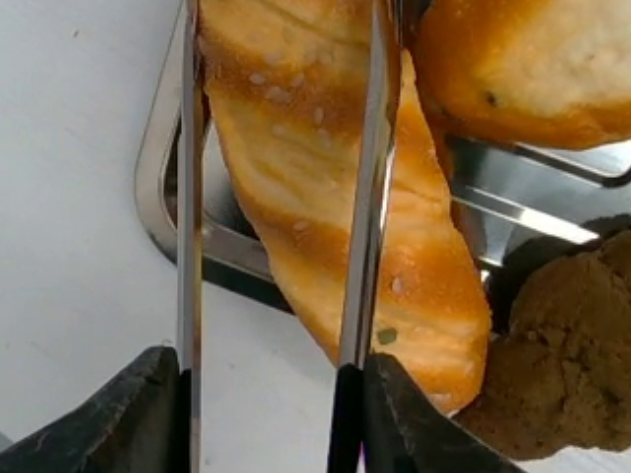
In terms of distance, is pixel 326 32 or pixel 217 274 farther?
pixel 217 274

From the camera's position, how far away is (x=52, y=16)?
302 millimetres

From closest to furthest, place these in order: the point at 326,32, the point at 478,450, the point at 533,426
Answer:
the point at 478,450 < the point at 326,32 < the point at 533,426

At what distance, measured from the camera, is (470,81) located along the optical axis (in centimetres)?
24.4

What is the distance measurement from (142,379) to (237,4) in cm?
10.4

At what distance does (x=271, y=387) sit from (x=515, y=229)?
116 mm

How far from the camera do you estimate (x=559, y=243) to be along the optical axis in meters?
0.285

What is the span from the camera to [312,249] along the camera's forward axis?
0.205 meters

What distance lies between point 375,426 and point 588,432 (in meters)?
0.164

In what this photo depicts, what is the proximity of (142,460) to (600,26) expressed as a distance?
176 mm

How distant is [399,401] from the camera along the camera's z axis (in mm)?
113

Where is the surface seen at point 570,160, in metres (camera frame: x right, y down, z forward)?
(0.091, -0.027, 0.280)

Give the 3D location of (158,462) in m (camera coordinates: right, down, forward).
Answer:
(-0.023, 0.034, 0.114)

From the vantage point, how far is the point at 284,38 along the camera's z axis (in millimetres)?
191

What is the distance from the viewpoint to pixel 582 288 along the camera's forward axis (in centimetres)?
24.2

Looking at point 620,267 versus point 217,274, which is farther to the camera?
point 217,274

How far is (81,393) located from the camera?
0.333 meters

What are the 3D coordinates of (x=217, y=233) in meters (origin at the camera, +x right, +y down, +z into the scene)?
(-0.038, -0.001, 0.304)

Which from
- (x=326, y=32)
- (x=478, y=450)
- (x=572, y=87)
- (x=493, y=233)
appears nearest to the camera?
(x=478, y=450)

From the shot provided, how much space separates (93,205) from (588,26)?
197 millimetres

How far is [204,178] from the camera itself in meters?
0.303

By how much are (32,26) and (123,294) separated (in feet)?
0.366

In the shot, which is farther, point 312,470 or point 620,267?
point 312,470
